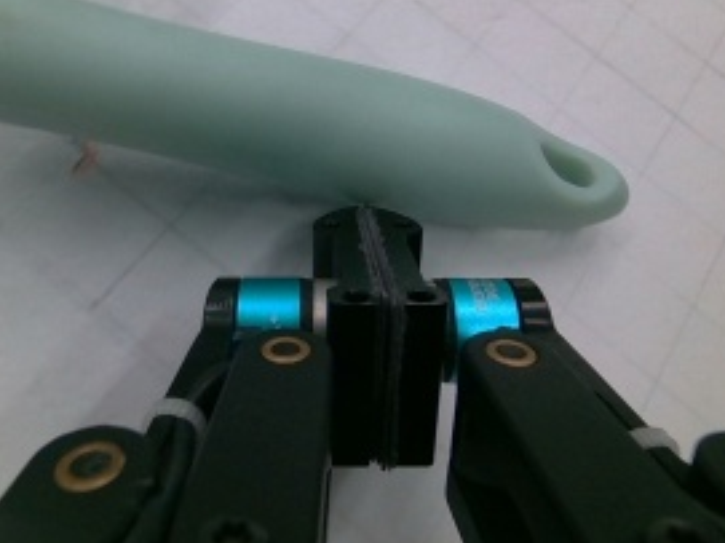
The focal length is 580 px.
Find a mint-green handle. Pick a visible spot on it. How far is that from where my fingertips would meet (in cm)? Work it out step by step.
Where the fingertips would meet: at (354, 267), depth ~ 11.4 cm
Mint-green handle: at (362, 135), depth ~ 9.4 cm
Forward = object depth - fingertip depth = 9.4 - 11.4 = -2.0 cm
Right of the fingertips ~ 0.0 cm
Down from the fingertips ~ -2.3 cm
Straight-line distance = sqrt(forward**2 + right**2 + down**2) = sqrt((-2.0)**2 + 0.0**2 + (-2.3)**2) = 3.0 cm
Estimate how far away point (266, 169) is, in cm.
10.7
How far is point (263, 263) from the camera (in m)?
0.113
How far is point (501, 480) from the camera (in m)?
0.061
